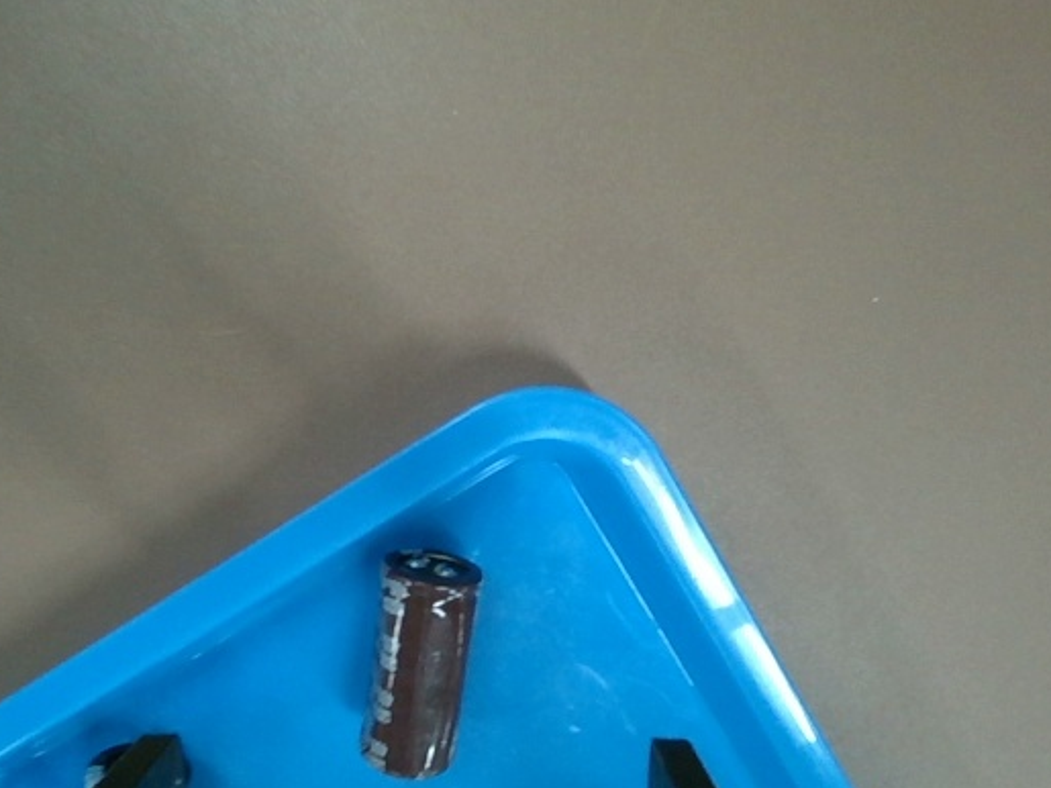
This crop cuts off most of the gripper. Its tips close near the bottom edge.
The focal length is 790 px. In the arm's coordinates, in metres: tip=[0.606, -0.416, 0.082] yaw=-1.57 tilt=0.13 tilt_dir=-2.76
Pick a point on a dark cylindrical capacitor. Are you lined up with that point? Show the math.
Dark cylindrical capacitor: at (429, 586)
Going straight down, the gripper lands at: (418, 667)
Error right in the image ≈ 0.004 m
Error up in the image ≈ 0.023 m
Image right, in the arm's axes = (cos(yaw), sin(yaw)) = (cos(-1.57), sin(-1.57)) = (0.001, -1.000)
Image up, in the arm's axes = (-sin(yaw), cos(yaw)) = (1.000, 0.001)
Move = error right × image right + error up × image up = 0.004 × (0.001, -1.000) + 0.023 × (1.000, 0.001) = (0.023, -0.004) m
Target = tip + move = (0.606, -0.416) + (0.023, -0.004) = (0.629, -0.420) m
Length of the move = √(0.023² + (-0.004)²) = 0.023 m
Lined up (within 0.02 m)? 0.023 ≥ 0.02, so no
